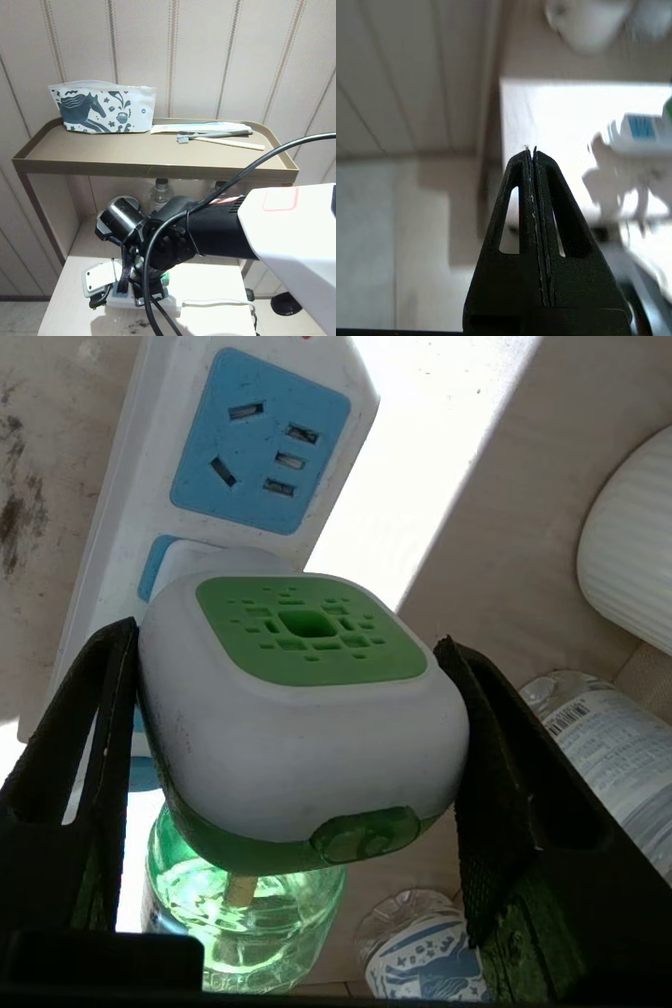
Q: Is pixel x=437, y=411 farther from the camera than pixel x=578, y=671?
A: No.
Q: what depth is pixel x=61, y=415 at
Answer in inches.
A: Approximately 6.6 inches.
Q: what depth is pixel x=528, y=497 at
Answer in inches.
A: Approximately 10.3 inches.
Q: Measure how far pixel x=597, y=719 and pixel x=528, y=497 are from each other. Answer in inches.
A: Approximately 4.1 inches.
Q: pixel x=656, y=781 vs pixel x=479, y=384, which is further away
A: Pixel x=656, y=781.
